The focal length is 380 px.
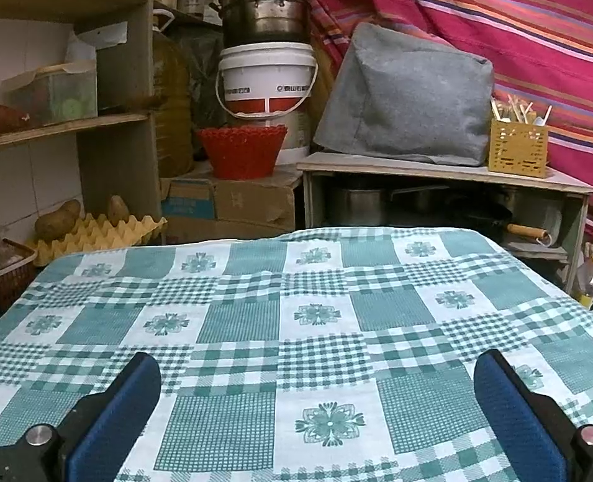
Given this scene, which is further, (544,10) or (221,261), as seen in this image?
(544,10)

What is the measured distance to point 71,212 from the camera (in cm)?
83.9

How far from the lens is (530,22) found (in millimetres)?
943

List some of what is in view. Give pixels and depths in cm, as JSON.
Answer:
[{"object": "low cabinet", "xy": [439, 201], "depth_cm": 110.8}, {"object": "striped red curtain", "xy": [533, 9], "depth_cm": 93.0}]

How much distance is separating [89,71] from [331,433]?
0.794 meters

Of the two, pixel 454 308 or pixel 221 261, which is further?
pixel 221 261

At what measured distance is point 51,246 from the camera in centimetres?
73.8

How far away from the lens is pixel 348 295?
0.436m

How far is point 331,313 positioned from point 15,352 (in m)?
0.349

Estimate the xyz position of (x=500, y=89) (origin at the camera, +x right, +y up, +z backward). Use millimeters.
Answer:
(650, 495, -1043)

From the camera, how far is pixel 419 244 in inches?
22.37

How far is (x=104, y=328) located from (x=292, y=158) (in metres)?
0.849

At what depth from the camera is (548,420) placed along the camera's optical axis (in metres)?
0.064

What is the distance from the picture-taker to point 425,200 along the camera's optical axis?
1126 millimetres

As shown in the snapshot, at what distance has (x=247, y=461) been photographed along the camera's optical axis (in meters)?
0.219

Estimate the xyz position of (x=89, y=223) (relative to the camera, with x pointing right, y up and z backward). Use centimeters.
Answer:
(-52.9, 4.7, -88.0)

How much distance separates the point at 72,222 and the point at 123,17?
0.520 meters

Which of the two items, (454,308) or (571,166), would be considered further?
(571,166)
